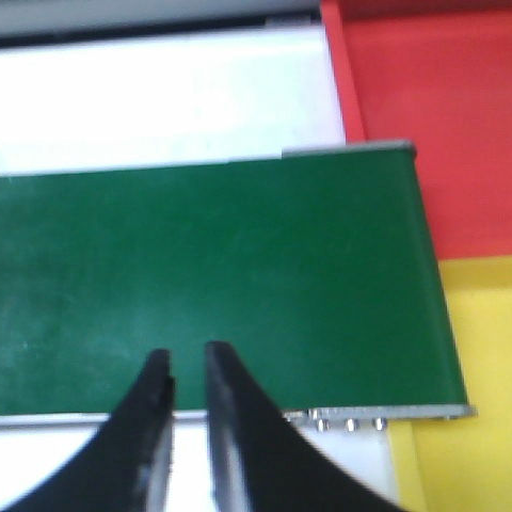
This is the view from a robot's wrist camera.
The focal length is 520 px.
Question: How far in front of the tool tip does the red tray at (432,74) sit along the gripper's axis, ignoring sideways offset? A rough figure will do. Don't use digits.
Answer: Three hundred thirty-three millimetres.

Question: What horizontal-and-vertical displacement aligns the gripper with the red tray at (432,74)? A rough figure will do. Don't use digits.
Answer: One hundred eighty-five millimetres right, then fifty millimetres up.

